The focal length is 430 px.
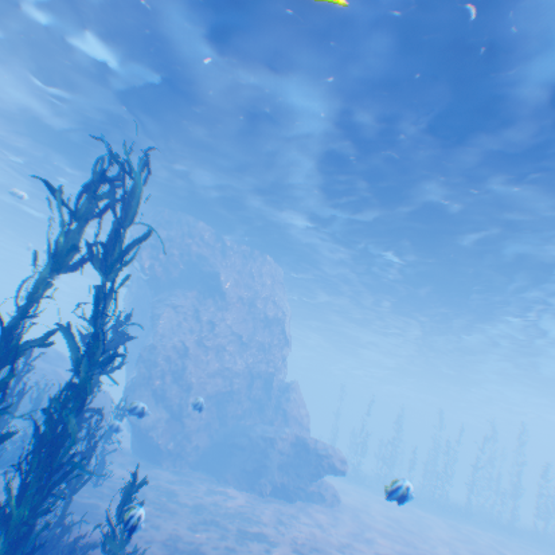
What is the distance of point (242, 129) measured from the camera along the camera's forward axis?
15.5 m

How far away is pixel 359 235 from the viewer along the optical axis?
20.6m

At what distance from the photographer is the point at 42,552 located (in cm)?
815

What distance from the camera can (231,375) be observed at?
23.1 m

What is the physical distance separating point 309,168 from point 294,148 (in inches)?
46.1

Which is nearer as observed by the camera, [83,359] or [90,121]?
[83,359]

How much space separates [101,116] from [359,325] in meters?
25.9

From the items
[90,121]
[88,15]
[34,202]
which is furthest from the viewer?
[34,202]

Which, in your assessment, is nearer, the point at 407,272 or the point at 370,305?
the point at 407,272

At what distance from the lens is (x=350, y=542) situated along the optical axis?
1508 cm

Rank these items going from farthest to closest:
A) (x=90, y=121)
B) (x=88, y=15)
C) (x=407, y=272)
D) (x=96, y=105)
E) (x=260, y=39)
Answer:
(x=407, y=272)
(x=90, y=121)
(x=96, y=105)
(x=88, y=15)
(x=260, y=39)

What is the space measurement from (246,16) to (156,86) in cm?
475

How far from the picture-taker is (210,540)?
11490mm

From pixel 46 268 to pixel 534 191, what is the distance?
14084 mm

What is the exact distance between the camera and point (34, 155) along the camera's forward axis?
22680 mm

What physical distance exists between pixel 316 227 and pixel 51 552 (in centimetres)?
1635

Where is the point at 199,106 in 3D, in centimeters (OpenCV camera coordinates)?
(-259, -562, 1505)

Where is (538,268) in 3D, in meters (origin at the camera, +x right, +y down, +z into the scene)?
(11.26, -0.34, 18.49)

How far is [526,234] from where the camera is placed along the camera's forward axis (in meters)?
16.4

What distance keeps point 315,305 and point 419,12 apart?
26.1 metres

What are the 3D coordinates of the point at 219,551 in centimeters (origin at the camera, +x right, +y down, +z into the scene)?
(-156, 740, 1095)

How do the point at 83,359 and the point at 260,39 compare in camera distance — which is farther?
the point at 260,39

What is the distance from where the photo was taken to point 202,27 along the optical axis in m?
11.9
